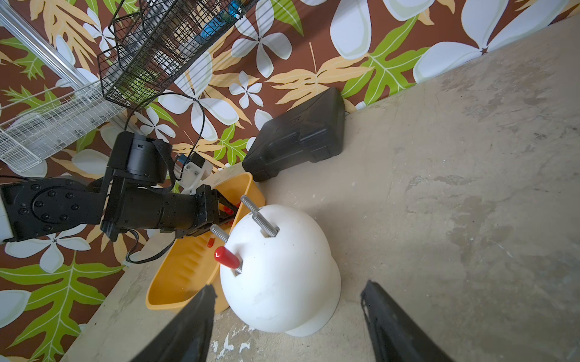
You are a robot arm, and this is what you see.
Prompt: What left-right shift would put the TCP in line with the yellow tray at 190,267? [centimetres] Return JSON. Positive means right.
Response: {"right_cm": -19.2}

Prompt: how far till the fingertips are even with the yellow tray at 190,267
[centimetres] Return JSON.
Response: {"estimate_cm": 21.8}

